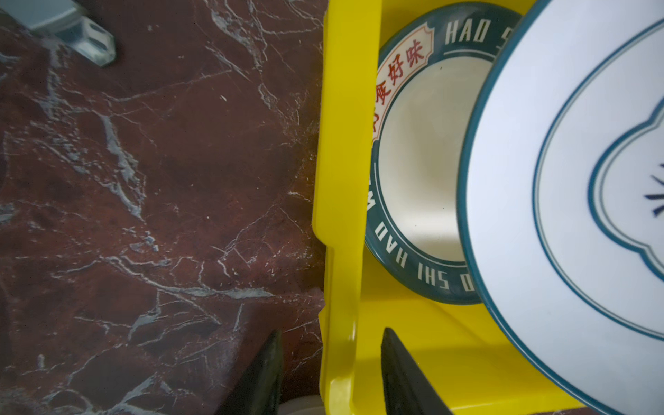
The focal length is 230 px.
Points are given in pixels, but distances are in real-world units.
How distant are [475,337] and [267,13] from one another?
25.4cm

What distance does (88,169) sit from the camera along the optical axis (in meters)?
0.15

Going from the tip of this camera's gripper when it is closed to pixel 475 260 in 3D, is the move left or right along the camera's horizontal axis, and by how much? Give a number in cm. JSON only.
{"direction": "right", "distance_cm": 6.3}

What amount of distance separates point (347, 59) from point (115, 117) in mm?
167

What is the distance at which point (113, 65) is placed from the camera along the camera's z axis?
0.15 metres

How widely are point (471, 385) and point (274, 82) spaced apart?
21.1cm

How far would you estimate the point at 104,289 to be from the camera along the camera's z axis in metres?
0.16

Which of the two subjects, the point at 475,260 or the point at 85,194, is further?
the point at 85,194

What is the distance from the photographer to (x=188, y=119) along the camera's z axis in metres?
0.16

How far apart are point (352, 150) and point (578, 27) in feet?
0.30

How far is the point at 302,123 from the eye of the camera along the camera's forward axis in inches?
7.05

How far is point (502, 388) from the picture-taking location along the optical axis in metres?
0.12

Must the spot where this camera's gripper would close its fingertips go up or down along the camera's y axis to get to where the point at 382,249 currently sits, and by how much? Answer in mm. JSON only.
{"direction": "up", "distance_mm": 23}

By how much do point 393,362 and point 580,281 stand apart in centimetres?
10.3

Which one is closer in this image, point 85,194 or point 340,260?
point 340,260

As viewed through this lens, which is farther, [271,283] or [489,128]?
[271,283]

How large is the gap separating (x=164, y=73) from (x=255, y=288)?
15.7 cm

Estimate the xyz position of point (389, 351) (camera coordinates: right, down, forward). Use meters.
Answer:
(0.020, 0.047, 0.081)

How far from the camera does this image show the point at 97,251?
16.0 cm

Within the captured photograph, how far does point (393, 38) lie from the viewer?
0.15 metres

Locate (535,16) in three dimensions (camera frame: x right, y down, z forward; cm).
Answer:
(7.3, -6.4, 8.4)

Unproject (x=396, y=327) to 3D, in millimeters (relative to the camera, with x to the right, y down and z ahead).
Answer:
(43, 76, 156)

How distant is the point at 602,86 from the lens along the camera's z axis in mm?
90

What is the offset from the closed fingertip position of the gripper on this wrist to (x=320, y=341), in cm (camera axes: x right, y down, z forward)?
(-0.8, 5.5, 10.1)

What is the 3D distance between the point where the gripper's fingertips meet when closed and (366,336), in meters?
0.06
